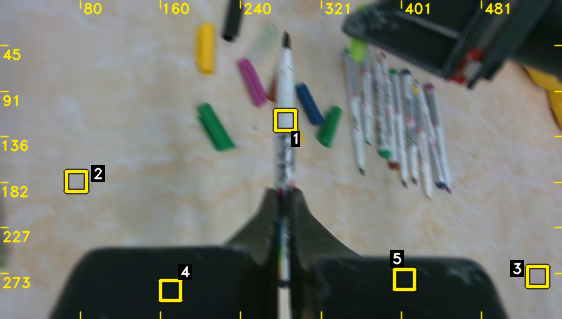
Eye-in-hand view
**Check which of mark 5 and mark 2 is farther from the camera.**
mark 2

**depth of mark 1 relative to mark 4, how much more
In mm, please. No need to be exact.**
105 millimeters

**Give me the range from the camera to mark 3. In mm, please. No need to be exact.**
397 millimeters

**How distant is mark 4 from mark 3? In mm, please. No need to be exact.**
538 millimeters

